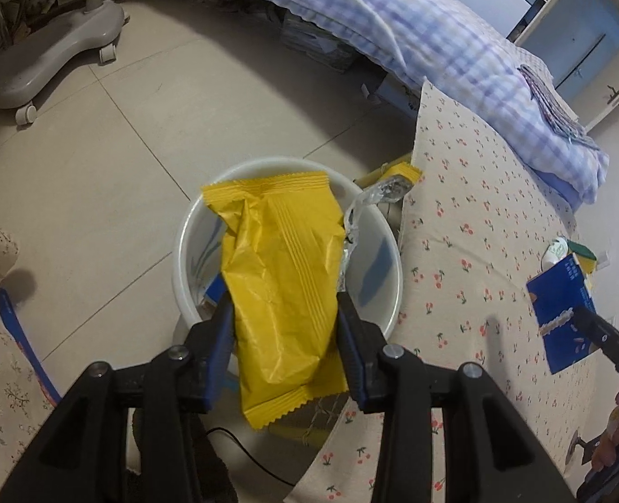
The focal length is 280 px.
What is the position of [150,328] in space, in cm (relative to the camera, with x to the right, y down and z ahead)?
(-26.4, 13.5, 40.1)

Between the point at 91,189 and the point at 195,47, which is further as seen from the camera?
the point at 195,47

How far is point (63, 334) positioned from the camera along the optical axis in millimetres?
329

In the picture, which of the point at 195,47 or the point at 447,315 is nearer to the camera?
the point at 447,315

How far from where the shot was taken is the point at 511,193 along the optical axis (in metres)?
0.34

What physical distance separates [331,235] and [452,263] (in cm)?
18.3

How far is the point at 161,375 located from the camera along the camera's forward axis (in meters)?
0.06

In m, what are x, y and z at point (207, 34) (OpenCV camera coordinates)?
(-0.336, -0.742, 0.685)

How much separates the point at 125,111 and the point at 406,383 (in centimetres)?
74.2

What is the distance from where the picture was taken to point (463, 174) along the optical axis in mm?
306

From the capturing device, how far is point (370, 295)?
253 mm

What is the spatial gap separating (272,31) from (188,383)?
44.39 inches

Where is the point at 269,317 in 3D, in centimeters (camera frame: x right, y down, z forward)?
(-1.5, 2.6, 10.6)

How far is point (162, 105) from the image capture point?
0.54 metres

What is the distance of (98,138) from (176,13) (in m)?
0.71

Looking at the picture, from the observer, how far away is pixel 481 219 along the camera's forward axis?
281mm

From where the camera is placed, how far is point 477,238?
26.8 centimetres

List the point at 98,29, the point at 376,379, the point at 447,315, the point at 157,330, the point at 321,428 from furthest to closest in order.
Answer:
1. the point at 98,29
2. the point at 157,330
3. the point at 321,428
4. the point at 447,315
5. the point at 376,379

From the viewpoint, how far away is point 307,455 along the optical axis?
420mm

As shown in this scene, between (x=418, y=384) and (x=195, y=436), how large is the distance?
410mm

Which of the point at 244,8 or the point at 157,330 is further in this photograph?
the point at 244,8

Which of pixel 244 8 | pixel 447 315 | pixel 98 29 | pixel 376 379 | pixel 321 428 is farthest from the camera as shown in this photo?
pixel 244 8

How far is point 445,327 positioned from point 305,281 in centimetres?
17.2
